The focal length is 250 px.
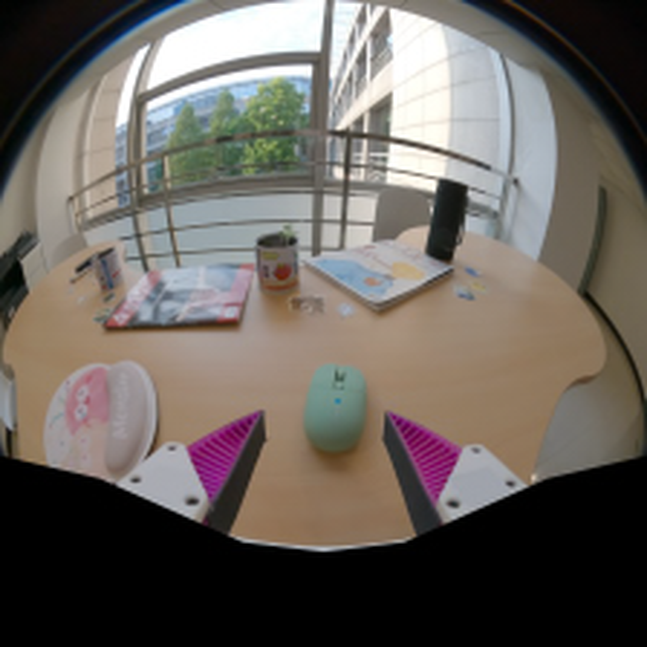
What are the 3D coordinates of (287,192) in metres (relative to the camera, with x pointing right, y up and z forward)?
(-0.249, 0.889, 1.549)

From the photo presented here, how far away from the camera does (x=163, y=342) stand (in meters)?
0.314

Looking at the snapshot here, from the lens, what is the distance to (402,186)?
1.581 meters

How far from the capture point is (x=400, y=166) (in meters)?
1.490

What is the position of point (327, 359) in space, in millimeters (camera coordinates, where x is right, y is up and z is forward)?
(5, -46, 310)

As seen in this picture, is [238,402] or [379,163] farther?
[379,163]

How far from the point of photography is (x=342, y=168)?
1438mm

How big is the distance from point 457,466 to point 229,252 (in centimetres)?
199.1

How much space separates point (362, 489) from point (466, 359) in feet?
0.767

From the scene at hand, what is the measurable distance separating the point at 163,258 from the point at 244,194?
3.104 feet

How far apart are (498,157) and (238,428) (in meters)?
2.504

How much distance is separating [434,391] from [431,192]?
1806 mm

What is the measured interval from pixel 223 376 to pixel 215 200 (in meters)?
1.727

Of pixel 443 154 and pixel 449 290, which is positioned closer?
pixel 449 290

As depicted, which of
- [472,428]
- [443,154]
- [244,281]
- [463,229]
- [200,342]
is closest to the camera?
[472,428]

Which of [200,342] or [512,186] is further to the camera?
[512,186]

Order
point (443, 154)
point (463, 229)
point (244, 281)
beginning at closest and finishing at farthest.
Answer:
point (244, 281), point (463, 229), point (443, 154)

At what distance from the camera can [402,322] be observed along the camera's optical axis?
1.237 ft

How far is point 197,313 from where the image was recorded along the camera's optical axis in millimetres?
361

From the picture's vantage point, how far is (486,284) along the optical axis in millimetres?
511

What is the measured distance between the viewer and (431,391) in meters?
0.273

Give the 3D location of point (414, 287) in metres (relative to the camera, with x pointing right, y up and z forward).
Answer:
(0.166, 0.065, 0.440)

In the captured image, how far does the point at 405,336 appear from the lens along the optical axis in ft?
1.149
